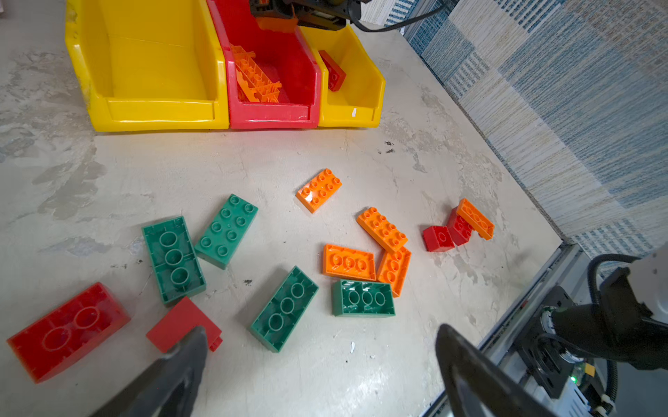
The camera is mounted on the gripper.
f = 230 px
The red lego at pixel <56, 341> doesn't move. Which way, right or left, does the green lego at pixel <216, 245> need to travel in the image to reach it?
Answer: left
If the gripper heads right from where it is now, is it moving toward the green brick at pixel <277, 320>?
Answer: No
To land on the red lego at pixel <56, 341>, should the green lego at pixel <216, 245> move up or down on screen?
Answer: down
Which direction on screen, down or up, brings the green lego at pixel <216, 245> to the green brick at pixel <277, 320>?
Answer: down
